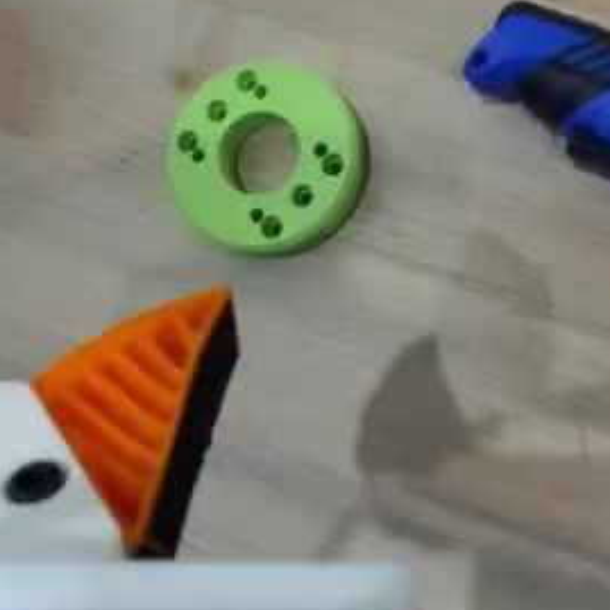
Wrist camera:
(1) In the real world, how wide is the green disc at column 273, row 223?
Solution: 9.0 cm
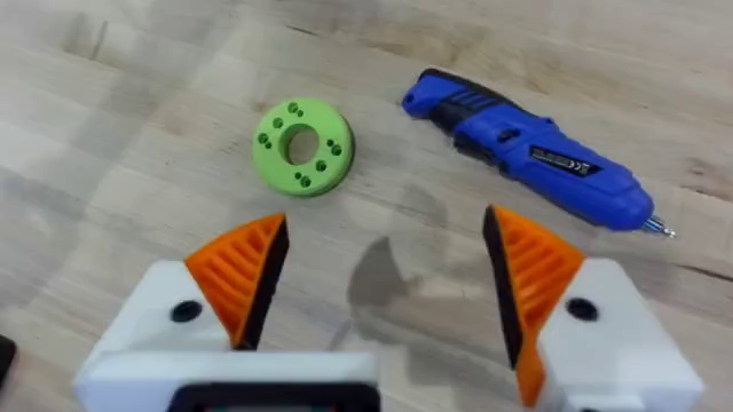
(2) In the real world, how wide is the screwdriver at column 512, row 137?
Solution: 4.7 cm
